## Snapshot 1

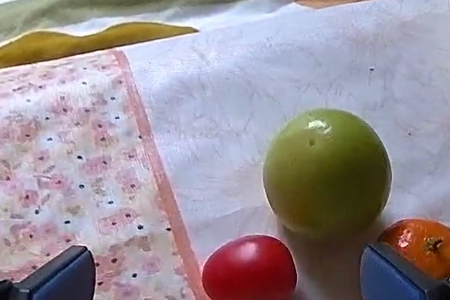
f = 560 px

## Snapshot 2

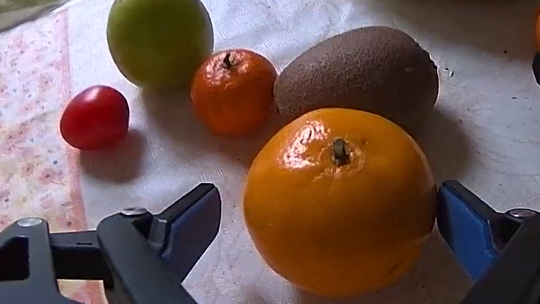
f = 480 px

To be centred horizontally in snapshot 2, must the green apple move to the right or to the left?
right

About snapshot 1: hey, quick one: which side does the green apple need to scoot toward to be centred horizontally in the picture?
left

